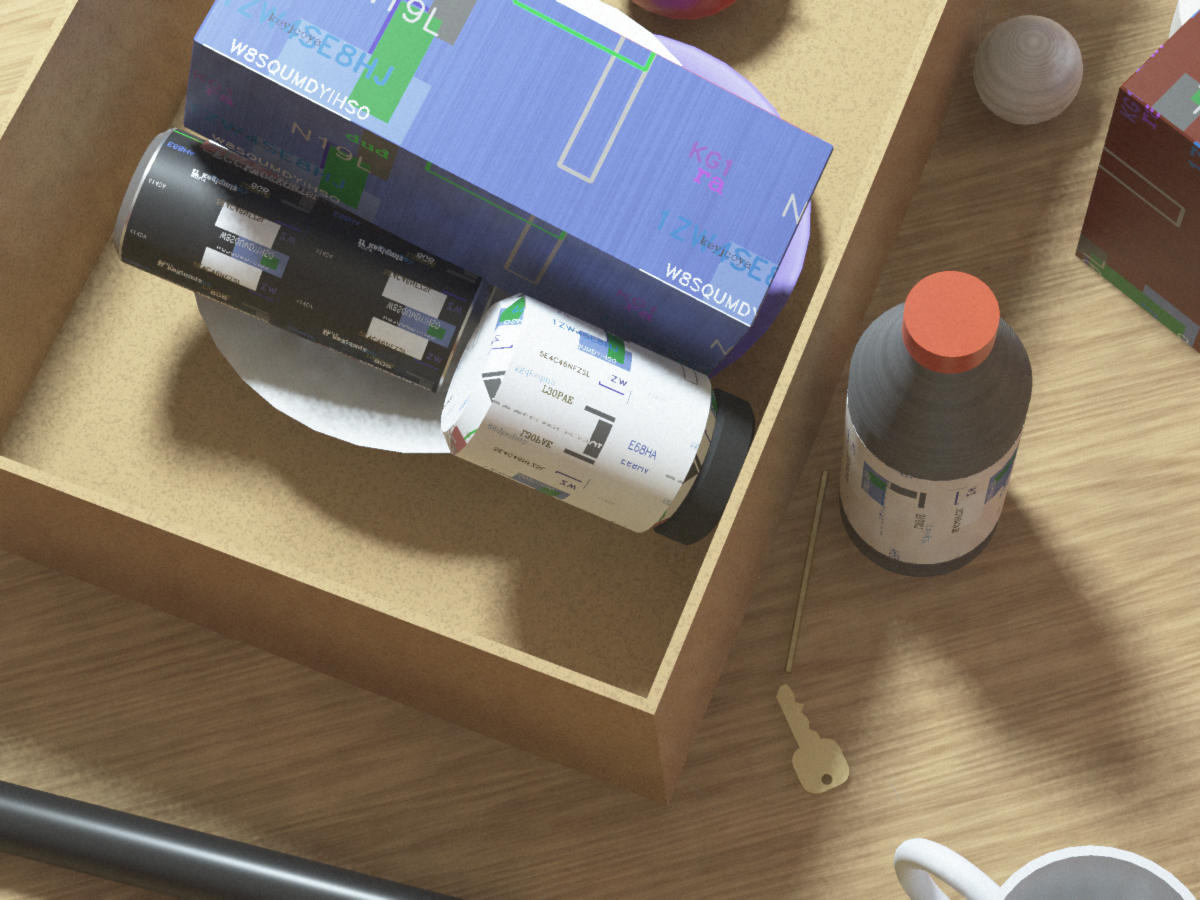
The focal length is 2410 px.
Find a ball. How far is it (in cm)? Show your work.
Position in the image: (1028, 69)
Opposite edges: (995, 113), (1060, 26)
Span in pixels = sqrt((1060 - 995)^2 + (113 - 26)^2) = 109 px
Actual span ≈ 4.2 cm
Depth = focal length * actual span / span in pixels = 2410 * 4.2 / 109 = 92.9 cm
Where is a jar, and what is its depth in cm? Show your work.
Position in the image: (596, 421)
Opposite edges: (459, 362), (736, 479)
Span in pixels = sqrt((736 - 459)^2 + (479 - 362)^2) = 301 px
Actual span ≈ 10.5 cm
Depth = focal length * actual span / span in pixels = 2410 * 10.5 / 301 = 84.1 cm
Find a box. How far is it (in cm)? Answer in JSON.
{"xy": [520, 153], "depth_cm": 80.6}
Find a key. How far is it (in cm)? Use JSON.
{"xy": [812, 749], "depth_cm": 87.6}
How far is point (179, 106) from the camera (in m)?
0.996
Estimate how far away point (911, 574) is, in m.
0.900
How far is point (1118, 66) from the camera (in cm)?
97.9
